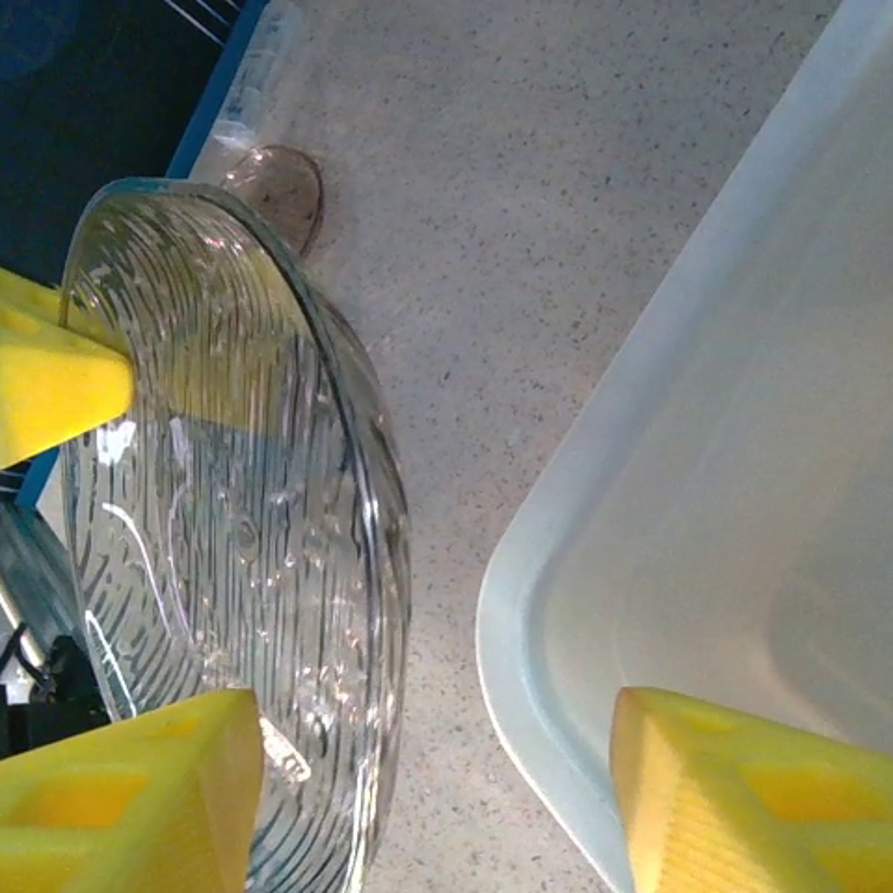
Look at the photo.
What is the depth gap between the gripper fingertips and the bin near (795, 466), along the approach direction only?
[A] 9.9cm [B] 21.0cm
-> B
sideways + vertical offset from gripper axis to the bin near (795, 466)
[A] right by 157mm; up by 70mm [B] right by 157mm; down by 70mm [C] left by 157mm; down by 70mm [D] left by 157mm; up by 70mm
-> B
